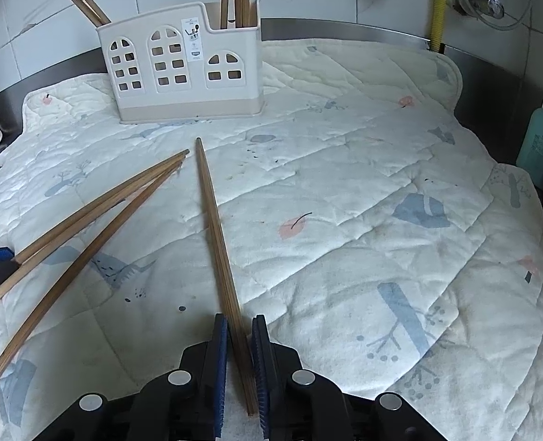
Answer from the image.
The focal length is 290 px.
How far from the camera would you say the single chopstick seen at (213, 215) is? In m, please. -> approx. 0.179m
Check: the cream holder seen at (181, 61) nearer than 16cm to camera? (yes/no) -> no
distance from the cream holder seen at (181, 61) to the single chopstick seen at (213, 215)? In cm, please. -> approx. 20.6cm
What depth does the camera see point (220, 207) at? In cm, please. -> approx. 18.8cm
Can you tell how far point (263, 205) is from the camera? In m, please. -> approx. 0.189m
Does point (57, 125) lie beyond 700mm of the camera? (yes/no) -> no
